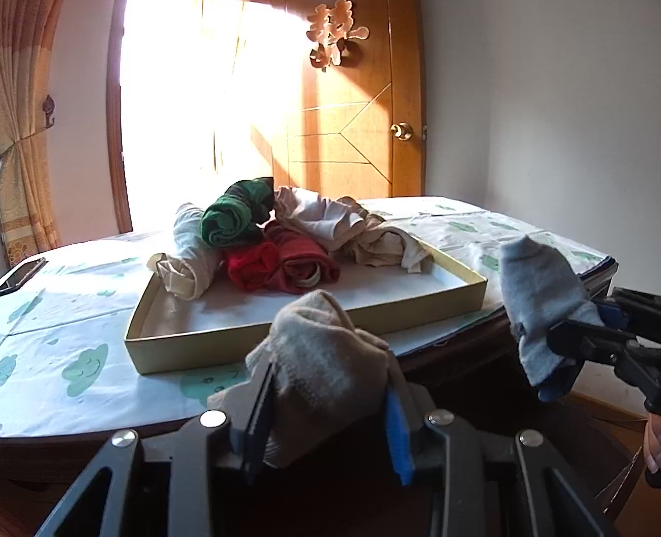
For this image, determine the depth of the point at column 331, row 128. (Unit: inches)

about 47.3 inches

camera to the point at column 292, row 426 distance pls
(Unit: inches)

about 3.9 inches

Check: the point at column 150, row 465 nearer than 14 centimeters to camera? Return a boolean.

true

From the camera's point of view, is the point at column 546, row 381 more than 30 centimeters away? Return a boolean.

false

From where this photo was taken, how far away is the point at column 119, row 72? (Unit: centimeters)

about 80.2 centimeters

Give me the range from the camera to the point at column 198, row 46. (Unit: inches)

about 87.4 inches

